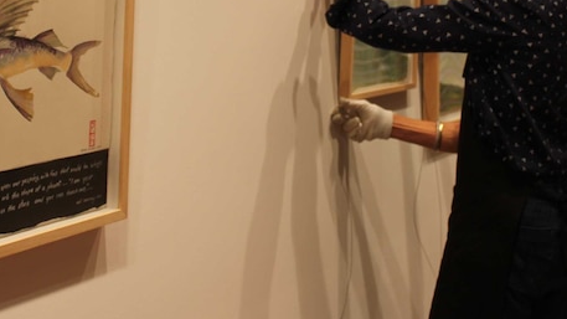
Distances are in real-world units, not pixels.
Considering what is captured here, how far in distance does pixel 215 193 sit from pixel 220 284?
188 millimetres

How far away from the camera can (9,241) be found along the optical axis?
1367 millimetres

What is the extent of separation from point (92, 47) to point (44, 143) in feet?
0.55

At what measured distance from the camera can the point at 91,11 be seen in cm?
146

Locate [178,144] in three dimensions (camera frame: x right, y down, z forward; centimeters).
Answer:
(-19, -3, 179)

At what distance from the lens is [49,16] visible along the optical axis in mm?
1385

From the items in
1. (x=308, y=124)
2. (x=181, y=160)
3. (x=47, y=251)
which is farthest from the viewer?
(x=308, y=124)

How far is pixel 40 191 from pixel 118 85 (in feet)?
0.71

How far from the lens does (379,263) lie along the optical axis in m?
2.63

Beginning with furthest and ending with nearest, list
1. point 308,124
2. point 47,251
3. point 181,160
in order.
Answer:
point 308,124, point 181,160, point 47,251

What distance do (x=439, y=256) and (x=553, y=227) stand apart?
0.98 metres

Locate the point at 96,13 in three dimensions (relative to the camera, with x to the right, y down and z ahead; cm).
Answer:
(-28, -22, 147)

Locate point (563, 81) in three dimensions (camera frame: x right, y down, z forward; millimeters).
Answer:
(580, -162, 2014)

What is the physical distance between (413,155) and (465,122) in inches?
29.0

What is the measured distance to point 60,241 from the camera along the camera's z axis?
1546 millimetres

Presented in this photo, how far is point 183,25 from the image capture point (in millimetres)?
1782

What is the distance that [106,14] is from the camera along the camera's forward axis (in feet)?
4.90

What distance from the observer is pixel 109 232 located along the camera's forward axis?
165cm

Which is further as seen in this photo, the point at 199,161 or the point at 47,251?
the point at 199,161

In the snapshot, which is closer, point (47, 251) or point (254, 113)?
point (47, 251)

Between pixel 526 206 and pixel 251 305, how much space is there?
610 millimetres

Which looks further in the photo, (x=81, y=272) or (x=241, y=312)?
(x=241, y=312)

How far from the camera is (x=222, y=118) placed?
1.92 m
